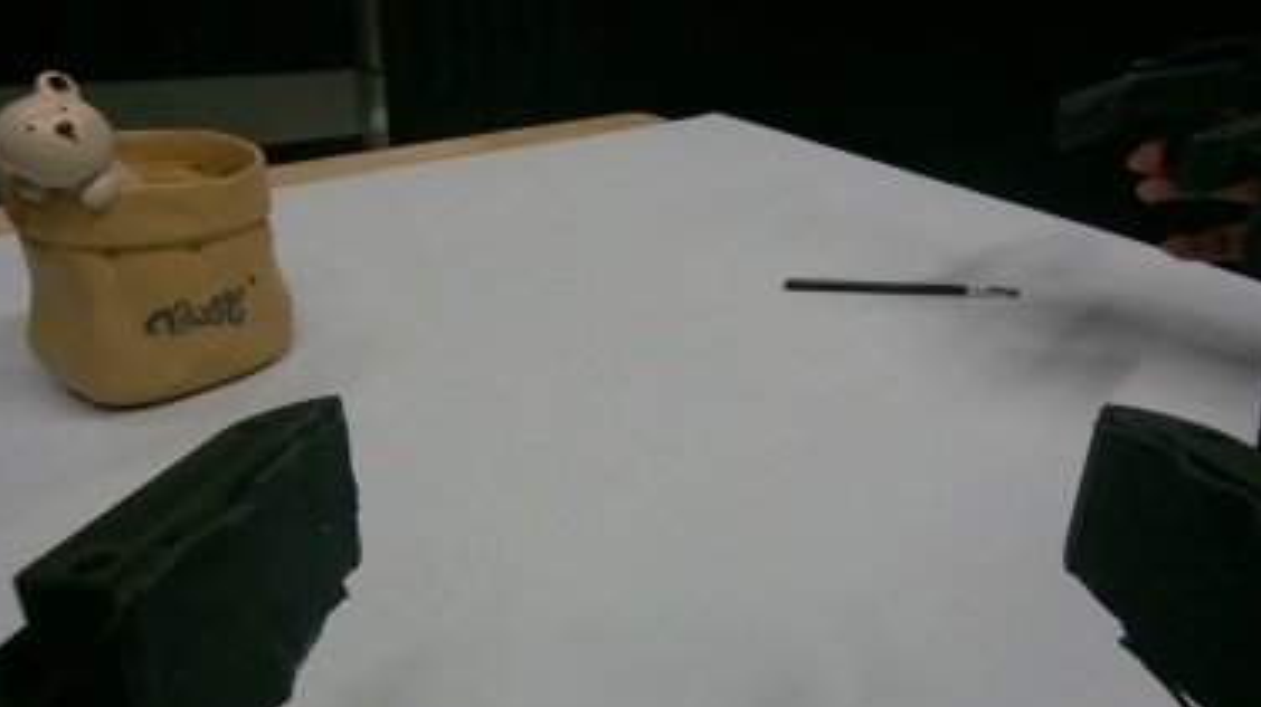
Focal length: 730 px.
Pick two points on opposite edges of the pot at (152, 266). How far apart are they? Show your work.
Real size ≈ 10.2 cm
Opposite edges: (122, 131), (175, 397)
Size in the image = √((175 - 122)² + (397 - 131)²) = 271 px
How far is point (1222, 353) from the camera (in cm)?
40.9
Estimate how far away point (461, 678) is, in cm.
18.3
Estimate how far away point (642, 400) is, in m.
0.30
